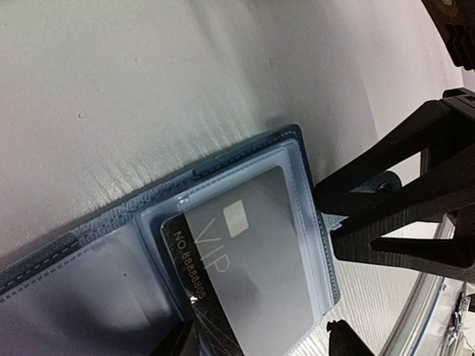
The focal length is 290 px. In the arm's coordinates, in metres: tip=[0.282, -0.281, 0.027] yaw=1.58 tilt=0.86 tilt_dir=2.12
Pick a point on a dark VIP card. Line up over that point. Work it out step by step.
Dark VIP card: pixel (244, 268)
Going straight down, the gripper lands at: (231, 321)
Offset right in the picture ≈ 0.006 m
Offset up in the picture ≈ 0.021 m
Picture right, in the arm's axes = (cos(yaw), sin(yaw)) = (cos(1.58), sin(1.58)) = (-0.009, 1.000)
Picture up, in the arm's axes = (-sin(yaw), cos(yaw)) = (-1.000, -0.009)
Move = offset right * picture right + offset up * picture up = 0.006 * (-0.009, 1.000) + 0.021 * (-1.000, -0.009) = (-0.021, 0.006) m
New position = tip + move = (0.282, -0.281) + (-0.021, 0.006) = (0.261, -0.275) m
Length of the move = sqrt((-0.021)^2 + 0.006^2) = 0.022 m
Already lined up (within 0.02 m)? 0.022 >= 0.02, so no
